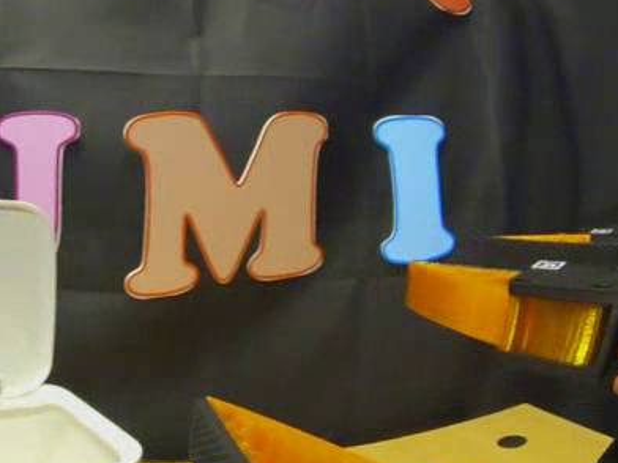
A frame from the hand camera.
### Give the depth of the spot at column 171, row 225 relative to the camera. [cm]
69.1

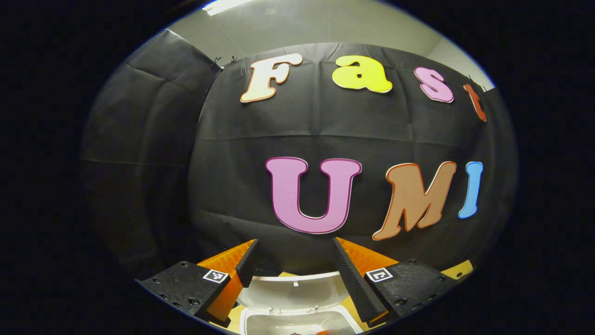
### Give the depth of the spot at column 206, row 146 relative to the camera. [cm]
53.6

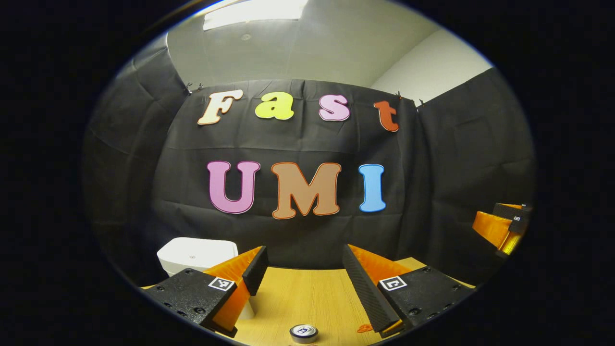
### Give the depth of the spot at column 200, row 237 relative to the camera. [cm]
61.0

